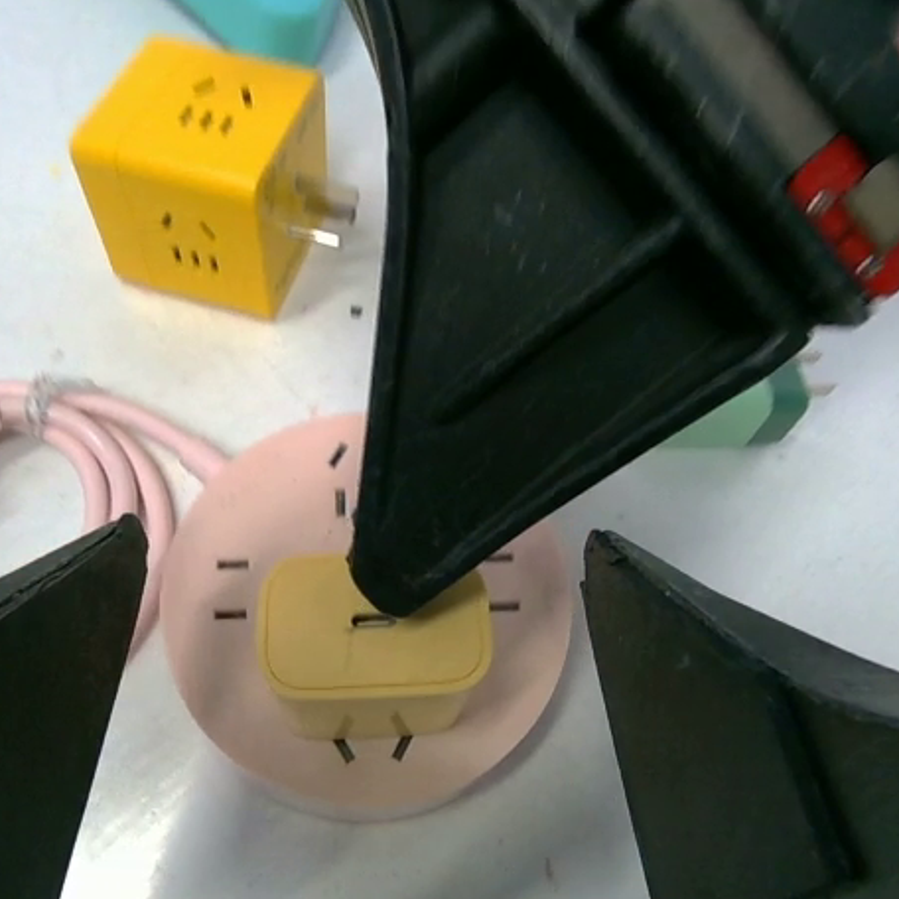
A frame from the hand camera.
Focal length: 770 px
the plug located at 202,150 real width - 8.6 centimetres.
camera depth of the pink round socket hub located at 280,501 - 19.8 centimetres.
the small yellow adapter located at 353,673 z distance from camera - 13.6 centimetres.
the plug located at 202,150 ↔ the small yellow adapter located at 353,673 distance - 15.6 centimetres.
